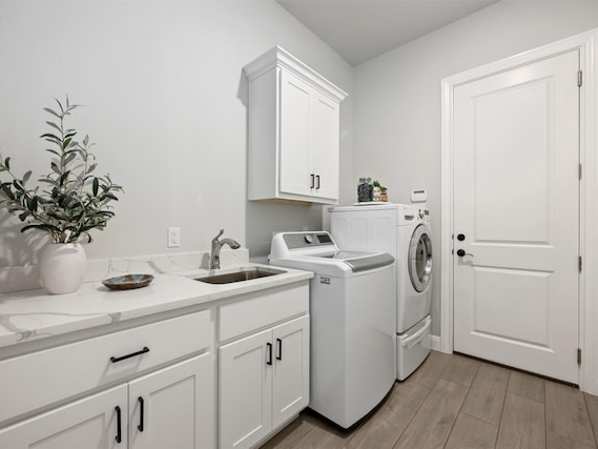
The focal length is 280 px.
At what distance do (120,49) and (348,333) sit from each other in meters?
1.87

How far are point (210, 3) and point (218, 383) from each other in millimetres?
2170

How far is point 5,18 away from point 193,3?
0.94m

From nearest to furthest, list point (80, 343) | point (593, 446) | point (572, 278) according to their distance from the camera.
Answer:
point (80, 343), point (593, 446), point (572, 278)

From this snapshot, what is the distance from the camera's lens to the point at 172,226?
162 centimetres

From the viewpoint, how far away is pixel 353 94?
3153 millimetres

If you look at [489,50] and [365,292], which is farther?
[489,50]

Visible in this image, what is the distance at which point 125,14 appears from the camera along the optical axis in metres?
1.45

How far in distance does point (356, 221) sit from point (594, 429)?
175 cm

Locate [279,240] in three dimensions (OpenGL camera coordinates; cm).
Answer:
(-14, -11, -193)

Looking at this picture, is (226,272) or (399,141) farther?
(399,141)

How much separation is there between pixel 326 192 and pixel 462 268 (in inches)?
52.3

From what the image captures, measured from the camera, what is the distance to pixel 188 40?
170cm

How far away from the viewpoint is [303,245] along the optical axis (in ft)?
6.66

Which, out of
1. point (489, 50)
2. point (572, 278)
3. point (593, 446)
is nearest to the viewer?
point (593, 446)

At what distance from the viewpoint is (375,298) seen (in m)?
1.69

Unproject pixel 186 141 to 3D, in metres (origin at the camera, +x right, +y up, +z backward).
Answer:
(-0.67, 0.49, -1.69)

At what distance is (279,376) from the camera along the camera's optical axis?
141 centimetres

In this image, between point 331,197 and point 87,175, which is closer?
point 87,175

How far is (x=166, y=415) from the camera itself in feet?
3.29

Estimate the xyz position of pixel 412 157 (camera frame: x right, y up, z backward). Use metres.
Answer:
(1.07, 0.64, -2.68)

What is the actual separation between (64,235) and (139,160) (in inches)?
21.5

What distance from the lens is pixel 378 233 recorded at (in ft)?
6.85
